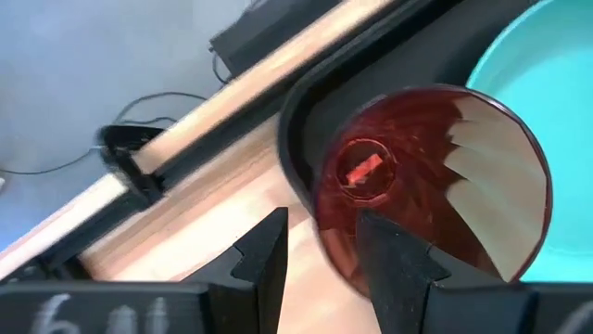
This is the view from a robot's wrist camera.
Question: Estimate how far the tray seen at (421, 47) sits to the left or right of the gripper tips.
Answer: About 95 millimeters right.

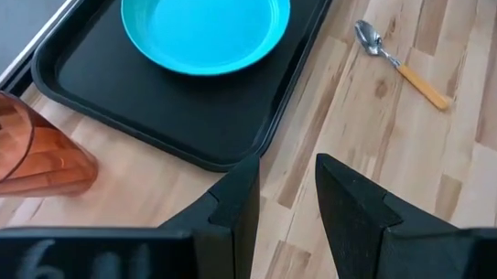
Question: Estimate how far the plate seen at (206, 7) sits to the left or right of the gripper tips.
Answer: About 107 millimeters left.

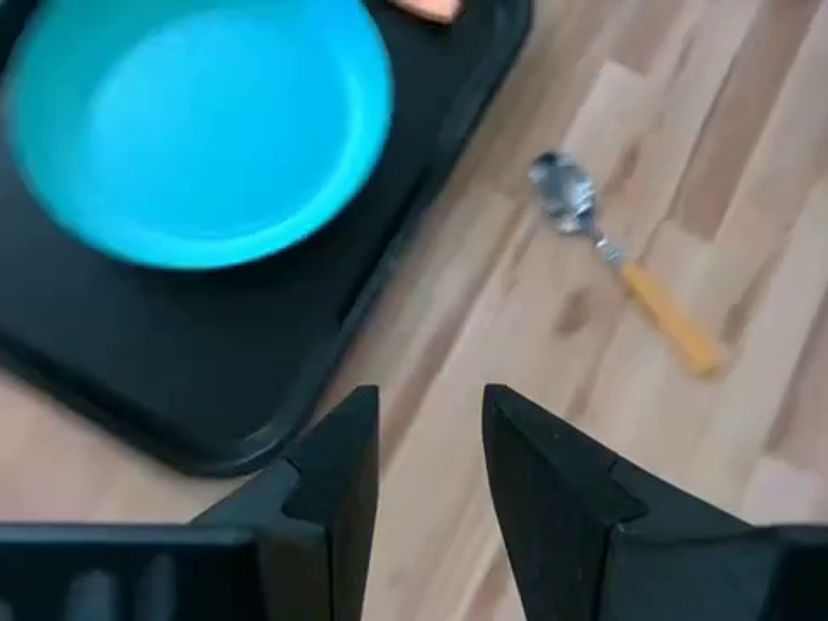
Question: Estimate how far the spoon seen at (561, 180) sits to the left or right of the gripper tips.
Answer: About 118 millimeters right.

